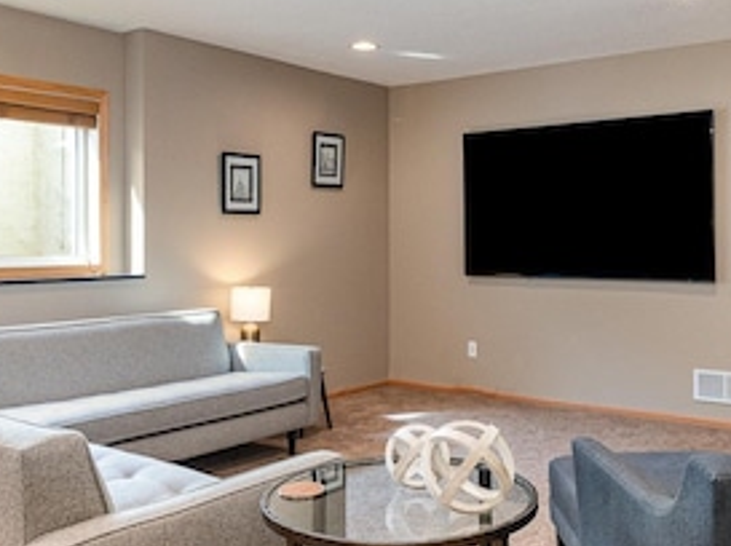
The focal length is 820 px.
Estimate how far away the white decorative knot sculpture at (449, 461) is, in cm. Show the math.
Endpoints: (384, 464), (515, 464)
True size ≈ 28.8 cm
Size in the image = 515 - 384 = 131 px
Depth = focal length * true size / size in the image = 820 * 28.8 / 131 = 180.3 cm
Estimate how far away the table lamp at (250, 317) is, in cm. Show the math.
Endpoints: (252, 284), (252, 342)
True size ≈ 34.8 cm
Size in the image = 342 - 284 = 58 px
Depth = focal length * true size / size in the image = 820 * 34.8 / 58 = 492.0 cm
